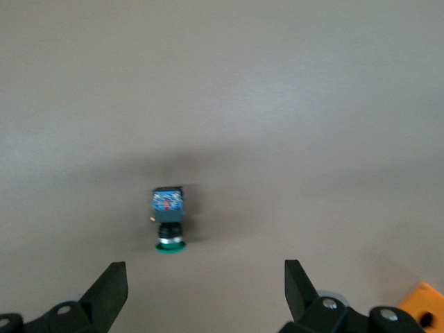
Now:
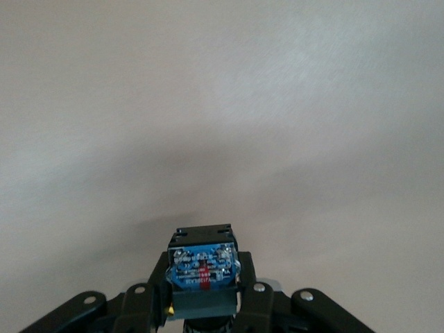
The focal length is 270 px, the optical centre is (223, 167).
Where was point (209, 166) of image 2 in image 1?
[141, 180]
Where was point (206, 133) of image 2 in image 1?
[141, 159]
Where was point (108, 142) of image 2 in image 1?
[77, 154]
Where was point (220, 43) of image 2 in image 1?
[158, 104]
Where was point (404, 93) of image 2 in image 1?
[270, 154]
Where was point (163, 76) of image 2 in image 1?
[119, 118]
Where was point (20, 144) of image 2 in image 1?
[18, 145]
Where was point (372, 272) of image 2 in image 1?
[241, 270]
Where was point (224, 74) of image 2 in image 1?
[158, 124]
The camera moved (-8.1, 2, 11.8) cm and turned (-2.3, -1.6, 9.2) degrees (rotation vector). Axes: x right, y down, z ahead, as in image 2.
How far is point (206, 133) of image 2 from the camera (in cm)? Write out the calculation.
Match in image 1: (141, 159)
Lens distortion: small
Without the rotation = (141, 159) rotated by (2.3, 1.6, -9.2) degrees = (148, 161)
Parallax in x = 148 - 206 = -58 px
Pixels from centre = 148 - 223 = -75 px
Depth = (focal length · move right - pixels from centre · move ahead) / parallax = (270 · (-8.1) - (-75) · 11.8) / (-58) = (-2187 - (-885)) / (-58) = -1302 / (-58) = 22.4 cm
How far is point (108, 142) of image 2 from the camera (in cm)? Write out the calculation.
Match in image 1: (77, 154)
Lens distortion: small
Without the rotation = (77, 154) rotated by (2.3, 1.6, -9.2) degrees = (85, 166)
Parallax in y = 166 - 142 = 24 px
Pixels from centre = 166 - 167 = -1 px
Depth = (focal length · move down - pixels from centre · move ahead) / parallax = (270 · 2 - (-1) · 11.8) / 24 = (540 - (-11.8)) / 24 = 551.8 / 24 = 23.0 cm
